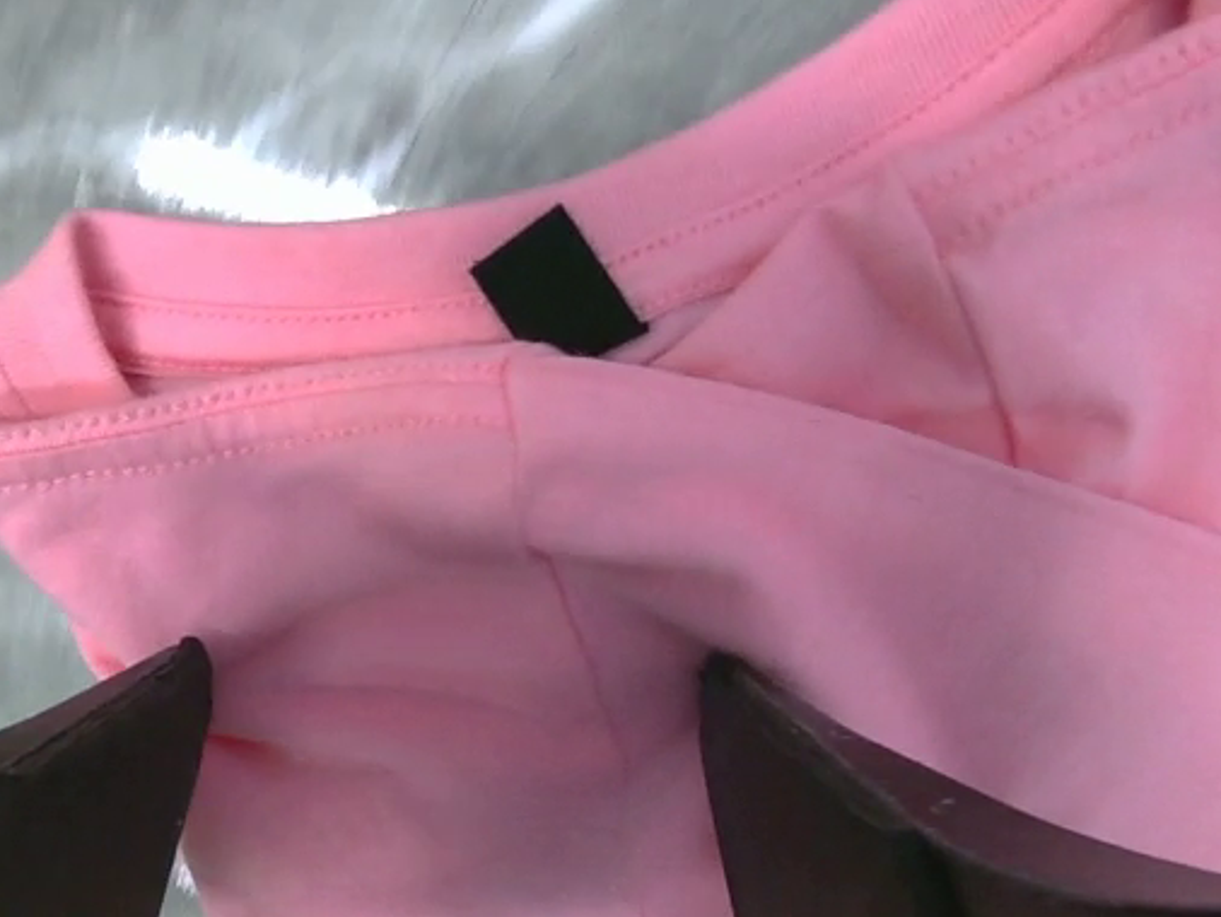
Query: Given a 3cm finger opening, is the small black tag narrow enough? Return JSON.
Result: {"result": true}
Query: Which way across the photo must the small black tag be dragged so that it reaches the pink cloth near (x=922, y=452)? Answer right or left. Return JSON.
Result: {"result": "right"}
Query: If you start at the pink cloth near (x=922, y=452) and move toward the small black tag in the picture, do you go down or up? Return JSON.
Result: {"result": "up"}
